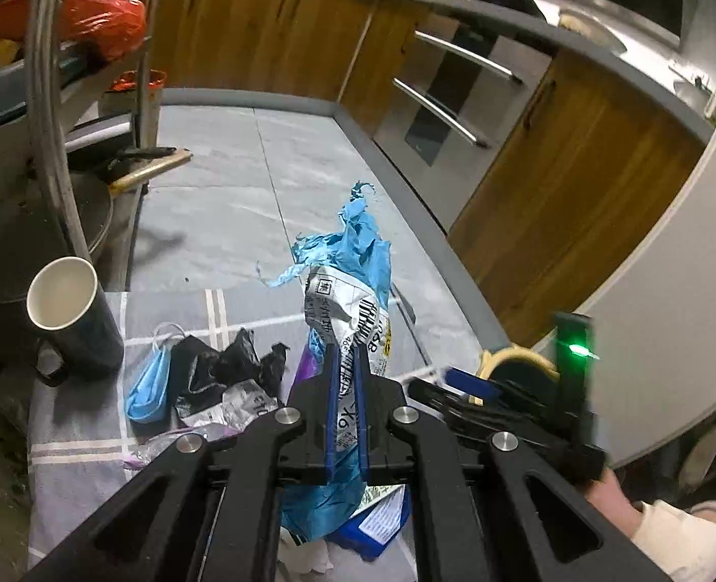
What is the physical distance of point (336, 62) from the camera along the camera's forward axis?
1.281m

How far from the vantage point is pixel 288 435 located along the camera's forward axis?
7.4 cm

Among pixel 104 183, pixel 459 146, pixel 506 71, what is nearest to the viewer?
pixel 104 183

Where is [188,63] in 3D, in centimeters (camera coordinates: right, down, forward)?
(-78.1, -105.2, 100.7)

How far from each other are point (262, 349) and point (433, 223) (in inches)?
29.72

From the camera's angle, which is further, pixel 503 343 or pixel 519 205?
pixel 503 343

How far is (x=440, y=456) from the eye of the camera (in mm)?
65

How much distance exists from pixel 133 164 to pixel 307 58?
1144 mm

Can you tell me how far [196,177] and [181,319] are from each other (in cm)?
73.2

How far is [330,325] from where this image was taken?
12.7cm

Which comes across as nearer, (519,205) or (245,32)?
(519,205)

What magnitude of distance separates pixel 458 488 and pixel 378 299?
0.312 ft

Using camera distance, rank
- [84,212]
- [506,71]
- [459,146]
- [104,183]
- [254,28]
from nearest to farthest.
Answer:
[84,212] → [104,183] → [506,71] → [459,146] → [254,28]

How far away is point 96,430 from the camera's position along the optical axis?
0.212 m

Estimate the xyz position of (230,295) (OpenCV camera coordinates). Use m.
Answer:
(-0.164, 0.007, 0.383)

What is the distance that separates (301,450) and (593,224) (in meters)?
0.682

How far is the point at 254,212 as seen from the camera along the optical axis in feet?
2.786

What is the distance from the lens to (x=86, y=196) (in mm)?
389

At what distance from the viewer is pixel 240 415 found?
0.826 feet

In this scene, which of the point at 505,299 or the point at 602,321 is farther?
the point at 505,299

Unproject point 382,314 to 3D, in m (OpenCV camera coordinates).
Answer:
(0.011, 0.010, 0.138)

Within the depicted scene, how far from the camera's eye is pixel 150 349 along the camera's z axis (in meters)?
0.295

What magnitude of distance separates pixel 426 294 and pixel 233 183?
0.692 metres
